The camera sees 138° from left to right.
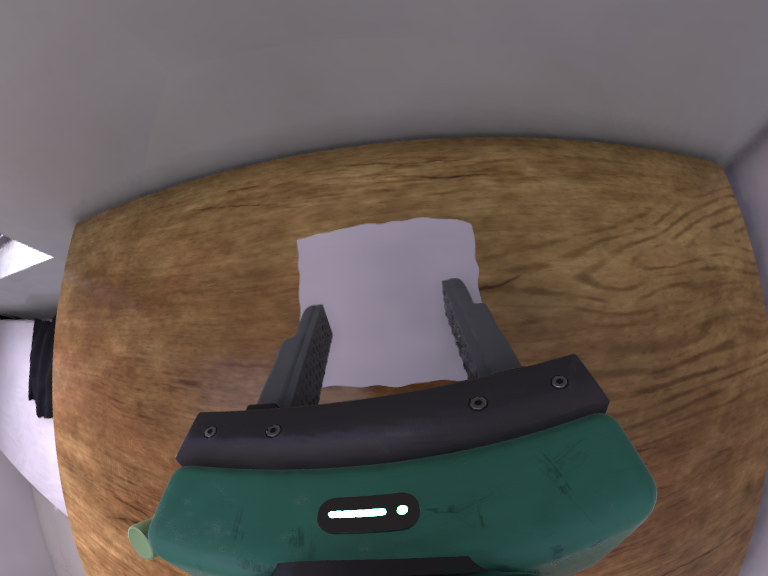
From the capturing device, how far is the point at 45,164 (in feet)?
0.623

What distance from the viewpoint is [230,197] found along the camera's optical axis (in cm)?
27.0

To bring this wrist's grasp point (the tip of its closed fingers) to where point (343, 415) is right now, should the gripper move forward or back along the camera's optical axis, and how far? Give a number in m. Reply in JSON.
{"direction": "back", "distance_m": 0.091}

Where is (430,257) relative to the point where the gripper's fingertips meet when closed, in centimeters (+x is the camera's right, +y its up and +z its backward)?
(3.3, 3.3, -6.5)

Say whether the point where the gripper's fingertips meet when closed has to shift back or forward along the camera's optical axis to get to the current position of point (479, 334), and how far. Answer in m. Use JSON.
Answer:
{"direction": "back", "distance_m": 0.054}

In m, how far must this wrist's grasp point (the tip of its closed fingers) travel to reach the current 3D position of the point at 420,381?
0.071

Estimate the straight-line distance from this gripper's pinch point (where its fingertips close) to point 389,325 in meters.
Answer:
0.059

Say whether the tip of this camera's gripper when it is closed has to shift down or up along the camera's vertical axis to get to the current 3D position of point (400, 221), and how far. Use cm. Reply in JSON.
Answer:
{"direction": "up", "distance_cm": 6.1}

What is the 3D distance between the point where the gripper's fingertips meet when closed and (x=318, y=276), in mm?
90

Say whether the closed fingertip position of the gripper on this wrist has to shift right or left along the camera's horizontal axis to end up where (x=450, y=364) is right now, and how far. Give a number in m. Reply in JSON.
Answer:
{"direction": "right", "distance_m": 0.044}

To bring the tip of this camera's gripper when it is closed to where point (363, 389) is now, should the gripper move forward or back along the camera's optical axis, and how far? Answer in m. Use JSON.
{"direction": "forward", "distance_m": 0.048}

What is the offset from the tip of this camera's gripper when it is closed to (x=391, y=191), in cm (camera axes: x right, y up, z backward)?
(0.5, 8.8, -8.3)

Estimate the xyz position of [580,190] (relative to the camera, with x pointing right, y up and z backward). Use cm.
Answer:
(16.8, 8.3, -22.8)

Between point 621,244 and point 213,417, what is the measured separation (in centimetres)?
29.0

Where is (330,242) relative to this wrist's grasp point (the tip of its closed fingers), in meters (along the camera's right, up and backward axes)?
(-0.042, 0.046, -0.077)

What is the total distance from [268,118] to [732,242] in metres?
0.481

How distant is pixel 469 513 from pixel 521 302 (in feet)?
0.626

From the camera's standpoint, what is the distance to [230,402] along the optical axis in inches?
8.71

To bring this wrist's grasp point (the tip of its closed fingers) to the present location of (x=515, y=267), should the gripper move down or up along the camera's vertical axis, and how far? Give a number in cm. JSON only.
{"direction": "up", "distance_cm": 2.6}

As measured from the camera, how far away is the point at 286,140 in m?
0.254
